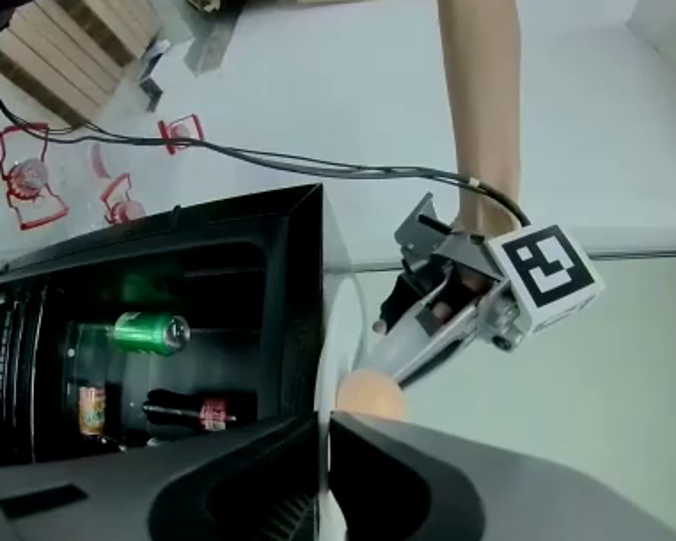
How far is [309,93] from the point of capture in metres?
0.853

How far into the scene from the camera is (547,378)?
2.252ft

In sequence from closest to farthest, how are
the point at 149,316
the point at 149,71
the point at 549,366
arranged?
the point at 149,316
the point at 549,366
the point at 149,71

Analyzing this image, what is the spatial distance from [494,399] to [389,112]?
3.236 ft

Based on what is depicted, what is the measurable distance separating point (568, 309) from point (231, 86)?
122.0cm

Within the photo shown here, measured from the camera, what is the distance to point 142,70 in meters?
0.892

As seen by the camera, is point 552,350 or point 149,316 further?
point 552,350

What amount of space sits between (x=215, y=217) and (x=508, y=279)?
20.9cm

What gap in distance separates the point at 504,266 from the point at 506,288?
1.6 cm

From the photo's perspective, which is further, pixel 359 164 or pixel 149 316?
pixel 359 164

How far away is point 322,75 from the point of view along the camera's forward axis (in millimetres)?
867

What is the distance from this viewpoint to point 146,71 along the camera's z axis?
0.894m

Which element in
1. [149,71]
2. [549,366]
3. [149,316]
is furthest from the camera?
[149,71]

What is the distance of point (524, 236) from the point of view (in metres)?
0.184

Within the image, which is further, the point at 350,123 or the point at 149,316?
the point at 350,123

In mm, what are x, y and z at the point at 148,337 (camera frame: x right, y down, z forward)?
(-256, 91, 307)

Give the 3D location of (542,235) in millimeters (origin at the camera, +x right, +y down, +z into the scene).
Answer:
(159, -28, 181)

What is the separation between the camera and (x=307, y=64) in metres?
0.886

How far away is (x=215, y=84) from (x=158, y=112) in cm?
28.1

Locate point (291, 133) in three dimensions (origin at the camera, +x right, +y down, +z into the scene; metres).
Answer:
(-0.149, -0.454, 0.822)

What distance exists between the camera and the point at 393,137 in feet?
2.659

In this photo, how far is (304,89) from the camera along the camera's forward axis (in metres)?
0.858

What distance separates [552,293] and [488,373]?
0.721 metres
